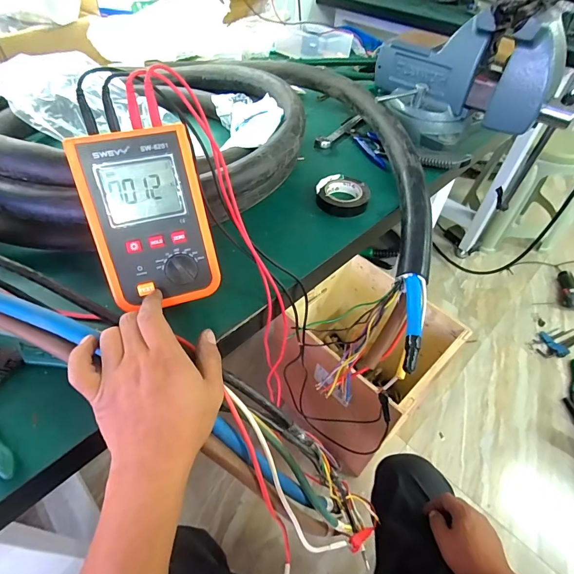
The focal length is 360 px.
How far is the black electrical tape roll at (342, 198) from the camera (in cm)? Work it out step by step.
Edge pixels: (315, 195), (370, 195)
True size ≈ 7.5 cm
Size in the image = 370 − 315 = 55 px
Distance = focal length × true size ÷ size in the image = 360 × 7.5 ÷ 55 = 49.1 cm
